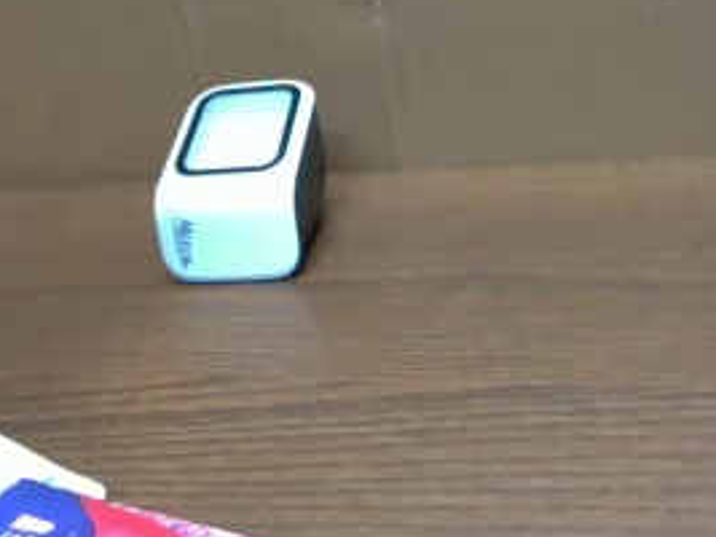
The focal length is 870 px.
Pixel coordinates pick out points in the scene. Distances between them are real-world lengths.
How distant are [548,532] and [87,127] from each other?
0.527 m

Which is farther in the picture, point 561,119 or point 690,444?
point 561,119

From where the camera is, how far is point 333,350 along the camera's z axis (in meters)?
0.459

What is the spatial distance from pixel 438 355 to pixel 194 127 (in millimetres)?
234

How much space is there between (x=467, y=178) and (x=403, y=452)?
0.928ft

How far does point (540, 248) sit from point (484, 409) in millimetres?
150

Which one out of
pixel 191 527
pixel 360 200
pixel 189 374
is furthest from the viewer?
pixel 360 200

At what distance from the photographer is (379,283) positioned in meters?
0.513

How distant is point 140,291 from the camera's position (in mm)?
549

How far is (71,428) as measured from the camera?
437mm

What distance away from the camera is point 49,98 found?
709 mm

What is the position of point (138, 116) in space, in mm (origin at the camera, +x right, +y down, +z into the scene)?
(-176, -122, 695)

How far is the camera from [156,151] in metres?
0.708

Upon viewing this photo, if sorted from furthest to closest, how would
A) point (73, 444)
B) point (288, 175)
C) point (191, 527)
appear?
point (288, 175), point (73, 444), point (191, 527)

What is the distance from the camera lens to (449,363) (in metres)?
0.434

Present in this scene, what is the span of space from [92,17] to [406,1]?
0.248 metres

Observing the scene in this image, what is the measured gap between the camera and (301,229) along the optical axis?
0.533 m

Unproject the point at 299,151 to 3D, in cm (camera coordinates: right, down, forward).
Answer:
(-3.6, -7.2, 52.9)

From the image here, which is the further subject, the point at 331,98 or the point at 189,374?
the point at 331,98

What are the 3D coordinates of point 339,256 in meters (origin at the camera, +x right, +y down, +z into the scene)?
(-0.012, -0.008, 0.548)

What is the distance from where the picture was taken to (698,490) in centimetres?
33.8

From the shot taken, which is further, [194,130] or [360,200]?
[360,200]

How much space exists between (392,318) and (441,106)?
0.684 ft
